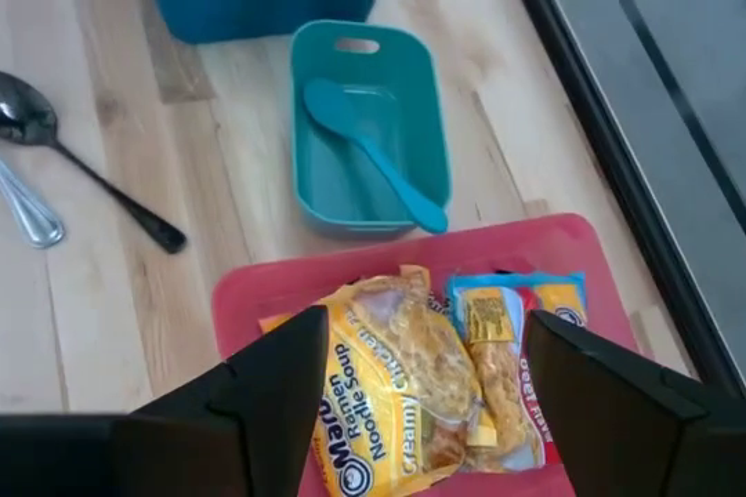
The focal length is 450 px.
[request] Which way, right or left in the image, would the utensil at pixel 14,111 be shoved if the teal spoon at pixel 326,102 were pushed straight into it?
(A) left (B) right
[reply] A
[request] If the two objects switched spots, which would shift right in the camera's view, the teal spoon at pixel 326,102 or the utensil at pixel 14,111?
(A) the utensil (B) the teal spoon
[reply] A
